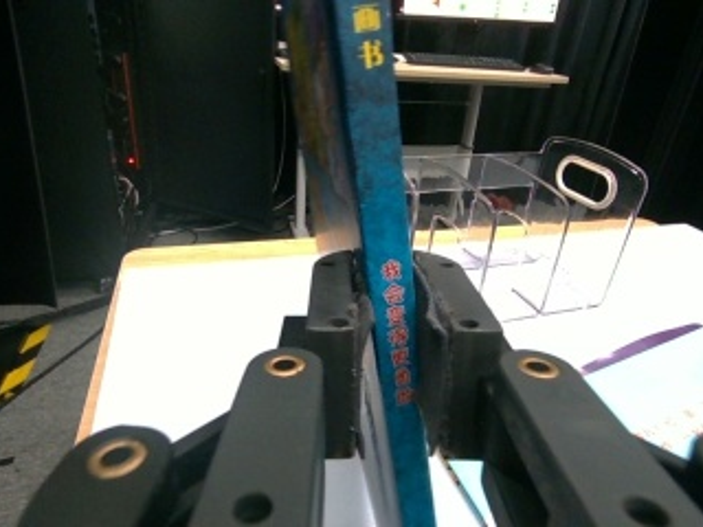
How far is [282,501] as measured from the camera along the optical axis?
0.049 meters

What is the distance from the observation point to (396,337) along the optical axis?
9.1 centimetres

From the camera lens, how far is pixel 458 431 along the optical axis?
0.083 m

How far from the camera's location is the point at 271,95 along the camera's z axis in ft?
5.296

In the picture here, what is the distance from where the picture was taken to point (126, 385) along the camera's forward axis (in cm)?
38.9

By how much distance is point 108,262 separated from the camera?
1.515 metres

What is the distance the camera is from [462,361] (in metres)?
0.080

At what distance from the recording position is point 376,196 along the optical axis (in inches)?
3.42

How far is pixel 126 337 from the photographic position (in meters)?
0.449
